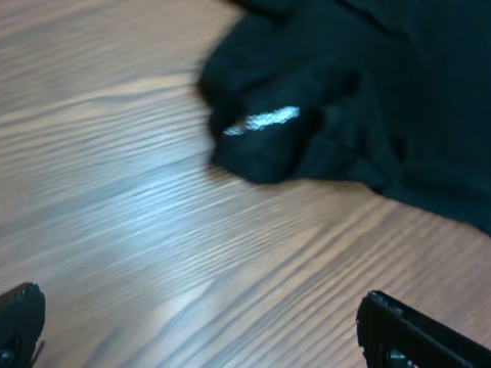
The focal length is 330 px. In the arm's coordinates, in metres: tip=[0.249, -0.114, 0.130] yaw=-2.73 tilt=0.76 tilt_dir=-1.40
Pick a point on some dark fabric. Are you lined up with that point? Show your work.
Dark fabric: pixel (399, 73)
Spot straight below the gripper: (157, 288)
Offset right in the picture: about 0.225 m
Offset up in the picture: about 0.201 m
Picture right, in the arm's axes = (cos(yaw), sin(yaw)) = (cos(-2.73), sin(-2.73)) = (-0.916, -0.400)
Picture up, in the arm's axes = (-sin(yaw), cos(yaw)) = (0.400, -0.916)
Move = offset right * picture right + offset up * picture up = 0.225 * (-0.916, -0.400) + 0.201 * (0.400, -0.916) = (-0.126, -0.274) m
Goal = tip + move = (0.249, -0.114) + (-0.126, -0.274) = (0.123, -0.388) m
Length of the move = sqrt((-0.126)^2 + (-0.274)^2) = 0.302 m
Lined up (within 0.02 m)? 0.302 >= 0.02, so no
